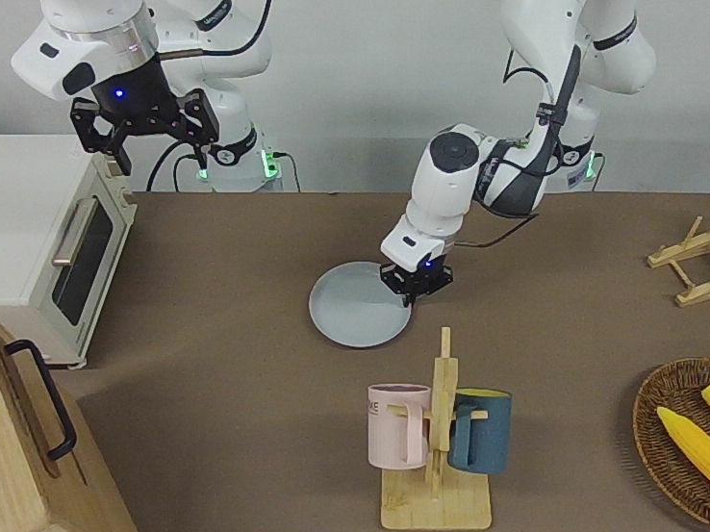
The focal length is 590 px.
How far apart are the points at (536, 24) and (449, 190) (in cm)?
25.8
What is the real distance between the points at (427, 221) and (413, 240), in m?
0.040
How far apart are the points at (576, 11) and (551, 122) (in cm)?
15.1
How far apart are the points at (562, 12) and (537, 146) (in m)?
0.178
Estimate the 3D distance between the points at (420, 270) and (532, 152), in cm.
25.1
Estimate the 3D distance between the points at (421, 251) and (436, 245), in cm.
2.5
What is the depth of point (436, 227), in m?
0.868
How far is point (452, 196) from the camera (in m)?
0.818
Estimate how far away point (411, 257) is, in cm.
87.6
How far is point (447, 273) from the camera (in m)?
1.024
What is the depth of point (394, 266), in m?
0.989
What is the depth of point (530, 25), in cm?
81.1
